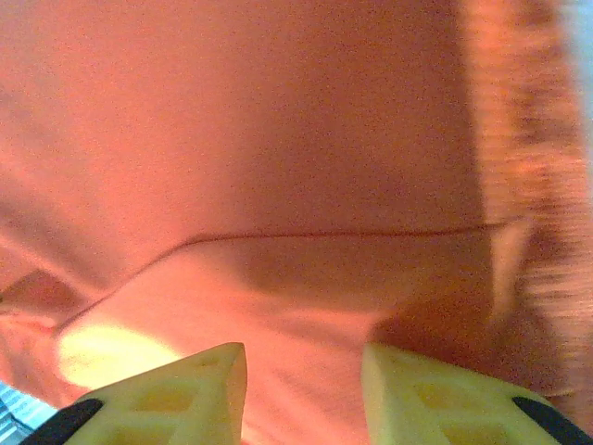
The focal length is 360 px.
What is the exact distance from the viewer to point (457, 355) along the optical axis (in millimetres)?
88

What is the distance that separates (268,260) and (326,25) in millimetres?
62

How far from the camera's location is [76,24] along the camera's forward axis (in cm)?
11.1

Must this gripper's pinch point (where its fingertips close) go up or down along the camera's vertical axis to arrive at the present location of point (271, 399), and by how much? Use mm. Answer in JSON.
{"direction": "down", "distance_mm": 31}

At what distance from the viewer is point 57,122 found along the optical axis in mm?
139

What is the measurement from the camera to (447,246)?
0.255 feet

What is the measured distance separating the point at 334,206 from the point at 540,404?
0.181 ft

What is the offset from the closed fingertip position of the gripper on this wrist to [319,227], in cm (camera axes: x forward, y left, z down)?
(0.1, -0.4, -3.4)

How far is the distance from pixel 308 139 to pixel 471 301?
52 mm

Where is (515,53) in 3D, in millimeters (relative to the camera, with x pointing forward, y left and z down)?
(59, -36, -28)

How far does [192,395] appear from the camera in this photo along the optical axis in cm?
6.9

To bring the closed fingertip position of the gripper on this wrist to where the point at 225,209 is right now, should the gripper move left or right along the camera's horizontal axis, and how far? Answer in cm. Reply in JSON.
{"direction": "left", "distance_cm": 2.3}

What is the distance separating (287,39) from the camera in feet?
0.257

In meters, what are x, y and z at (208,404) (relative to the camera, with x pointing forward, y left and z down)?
(0.062, 0.015, 0.031)

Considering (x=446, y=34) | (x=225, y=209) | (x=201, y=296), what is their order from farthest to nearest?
(x=201, y=296)
(x=225, y=209)
(x=446, y=34)

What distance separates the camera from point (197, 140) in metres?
0.105

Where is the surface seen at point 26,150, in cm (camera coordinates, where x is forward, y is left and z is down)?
(16.2, 12.3, -3.4)

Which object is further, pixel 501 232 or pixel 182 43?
pixel 182 43

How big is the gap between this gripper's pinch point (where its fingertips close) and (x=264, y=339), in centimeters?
3.5

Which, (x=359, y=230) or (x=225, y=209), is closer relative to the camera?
(x=359, y=230)

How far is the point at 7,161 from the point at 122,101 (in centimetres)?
10.3

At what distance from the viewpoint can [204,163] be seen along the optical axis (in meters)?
0.107

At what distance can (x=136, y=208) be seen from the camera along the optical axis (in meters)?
0.135

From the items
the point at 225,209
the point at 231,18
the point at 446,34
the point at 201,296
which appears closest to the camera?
the point at 446,34

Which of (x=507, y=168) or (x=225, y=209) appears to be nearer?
(x=507, y=168)

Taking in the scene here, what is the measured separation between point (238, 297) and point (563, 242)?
0.090 m

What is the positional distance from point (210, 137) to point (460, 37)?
0.219 ft
